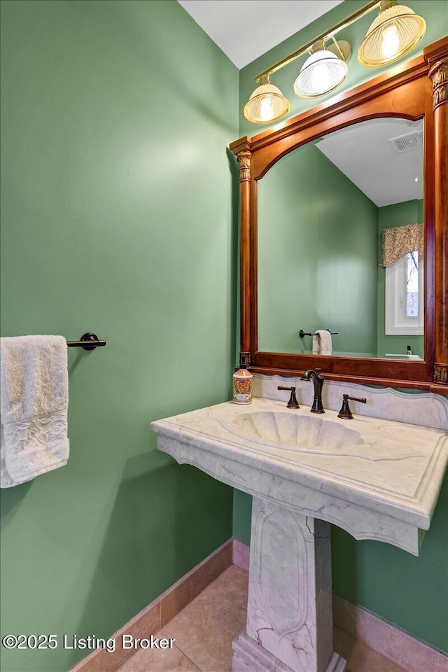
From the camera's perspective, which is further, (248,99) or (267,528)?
(248,99)

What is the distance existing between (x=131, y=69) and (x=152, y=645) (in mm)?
2070

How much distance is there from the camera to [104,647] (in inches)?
39.8

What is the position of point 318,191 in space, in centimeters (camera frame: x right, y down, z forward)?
(41, -64, 135)

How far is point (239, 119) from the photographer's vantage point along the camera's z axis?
1.56 metres

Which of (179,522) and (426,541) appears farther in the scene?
(179,522)

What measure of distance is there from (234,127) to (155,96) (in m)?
0.52

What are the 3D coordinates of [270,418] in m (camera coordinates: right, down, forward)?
(0.18, 0.33, 1.22)

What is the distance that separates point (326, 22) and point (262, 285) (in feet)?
3.63

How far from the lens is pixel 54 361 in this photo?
32.6 inches

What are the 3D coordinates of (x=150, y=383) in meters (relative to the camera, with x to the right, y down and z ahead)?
(-0.28, 0.18, 1.16)

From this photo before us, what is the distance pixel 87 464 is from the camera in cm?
99

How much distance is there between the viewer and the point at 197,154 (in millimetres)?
1332

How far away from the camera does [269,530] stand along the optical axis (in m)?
0.96

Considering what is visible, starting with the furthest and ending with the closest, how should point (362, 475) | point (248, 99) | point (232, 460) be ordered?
point (248, 99)
point (232, 460)
point (362, 475)

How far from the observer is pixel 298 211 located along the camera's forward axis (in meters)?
1.42

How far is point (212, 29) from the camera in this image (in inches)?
53.1

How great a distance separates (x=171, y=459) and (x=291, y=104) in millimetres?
1631

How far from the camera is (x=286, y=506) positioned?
767mm

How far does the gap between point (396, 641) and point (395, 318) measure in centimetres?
114

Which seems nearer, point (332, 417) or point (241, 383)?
point (332, 417)

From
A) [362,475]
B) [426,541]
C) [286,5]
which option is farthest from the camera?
[286,5]

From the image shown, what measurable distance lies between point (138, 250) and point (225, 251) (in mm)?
506
